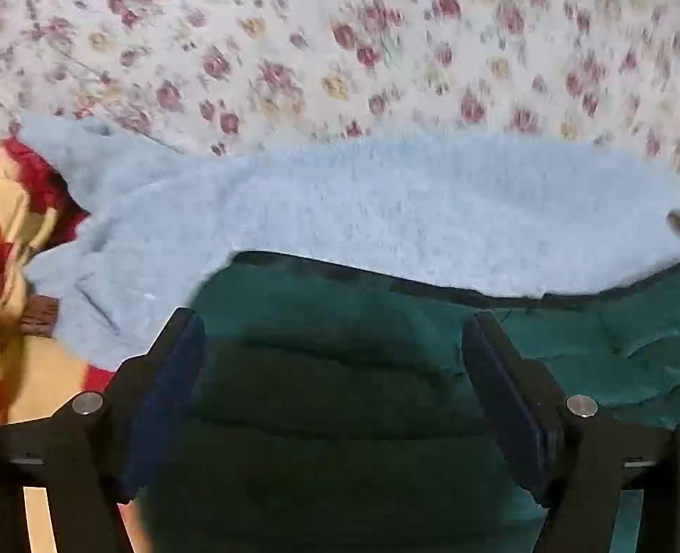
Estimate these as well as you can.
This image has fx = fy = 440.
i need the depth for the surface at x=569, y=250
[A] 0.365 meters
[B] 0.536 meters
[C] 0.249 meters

A

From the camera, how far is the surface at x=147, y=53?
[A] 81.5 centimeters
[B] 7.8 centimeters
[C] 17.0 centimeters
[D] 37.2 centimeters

D

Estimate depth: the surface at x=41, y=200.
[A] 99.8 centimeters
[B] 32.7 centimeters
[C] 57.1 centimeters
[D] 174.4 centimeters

B

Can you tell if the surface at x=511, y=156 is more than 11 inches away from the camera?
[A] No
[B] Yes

B

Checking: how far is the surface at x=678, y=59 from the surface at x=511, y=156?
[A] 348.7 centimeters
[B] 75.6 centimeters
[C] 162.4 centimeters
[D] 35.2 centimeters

D

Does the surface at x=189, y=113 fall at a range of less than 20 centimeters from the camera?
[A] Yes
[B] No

B

